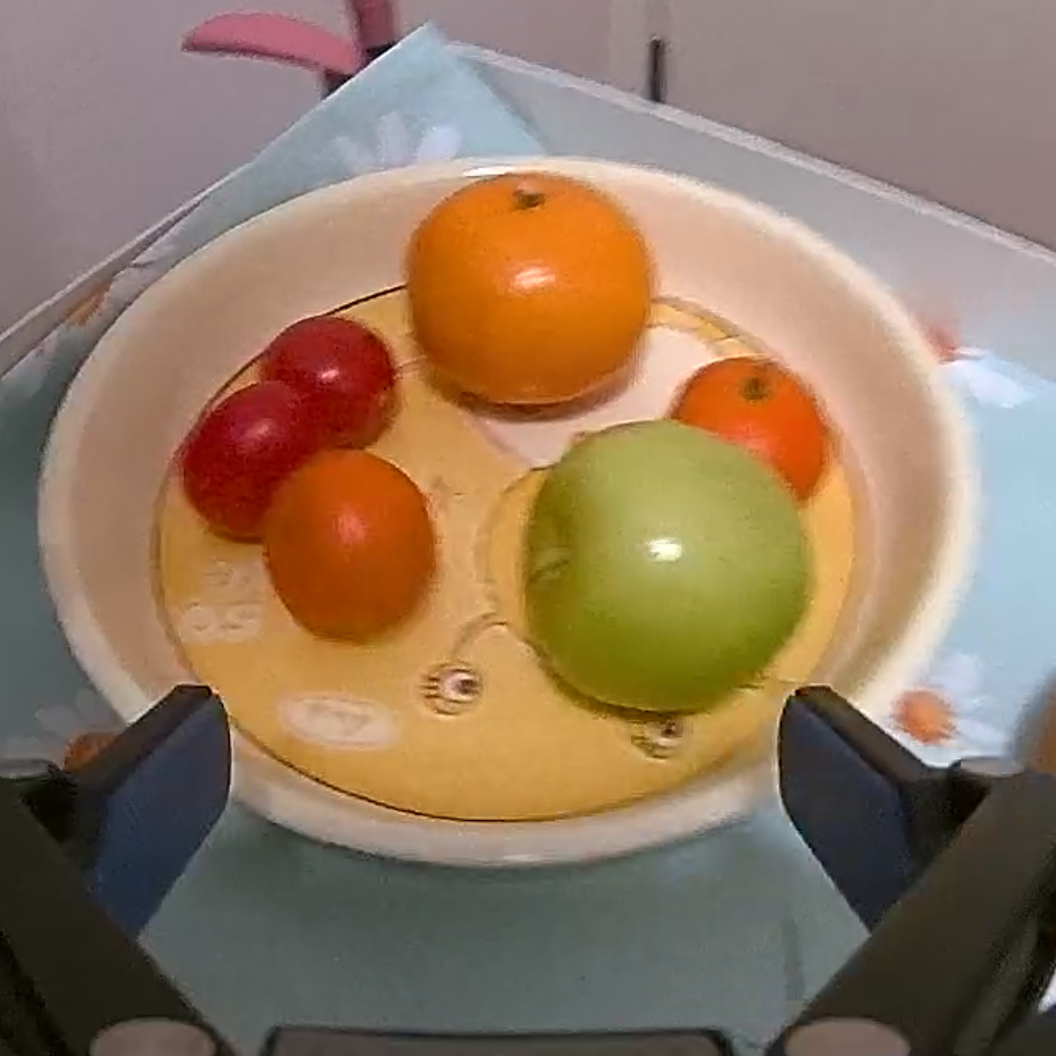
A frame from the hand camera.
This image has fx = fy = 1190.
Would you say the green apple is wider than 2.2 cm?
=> yes
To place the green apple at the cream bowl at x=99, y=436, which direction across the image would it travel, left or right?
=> left
